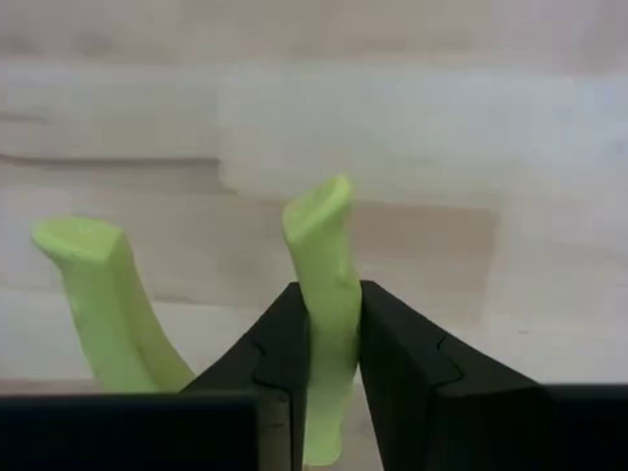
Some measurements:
By my estimate, the point at (508, 194) is 14.7 cm from the camera.
The point at (588, 51) sits 13.3 cm from the camera.
Of the point at (41, 356) and the point at (576, 292), the lower depth value goes to the point at (576, 292).
By my estimate, the point at (386, 105) is 14.2 cm from the camera.
The distance between the lens and the point at (475, 268) is 15.6 cm.
distance from the point at (508, 194) to the point at (588, 51) is roughly 4.8 cm
The point at (363, 111) sits 14.3 cm from the camera.
